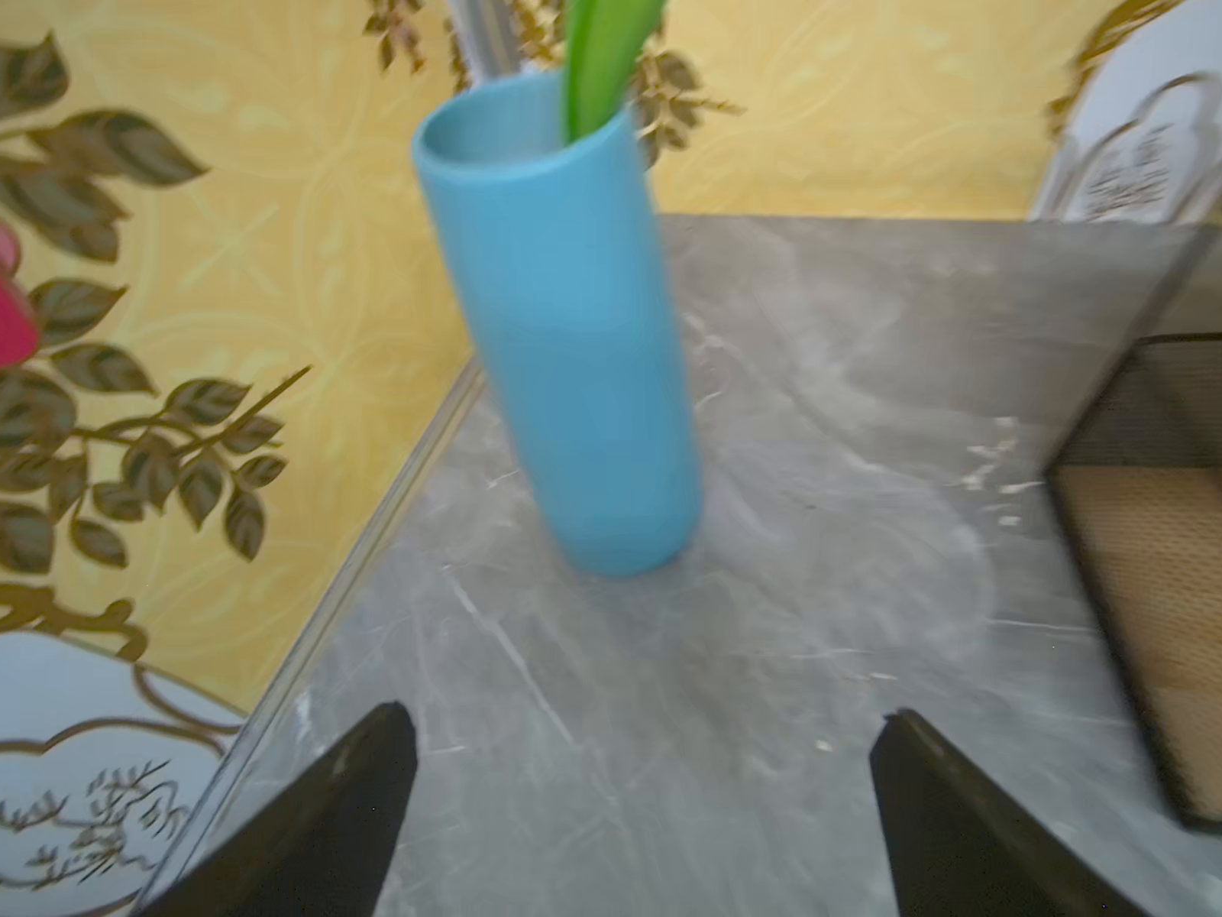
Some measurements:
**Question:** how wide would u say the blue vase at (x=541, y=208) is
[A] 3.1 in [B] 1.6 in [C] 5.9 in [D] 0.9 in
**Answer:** A

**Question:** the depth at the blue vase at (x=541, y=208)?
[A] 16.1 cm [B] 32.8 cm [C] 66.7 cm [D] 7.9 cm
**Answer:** A

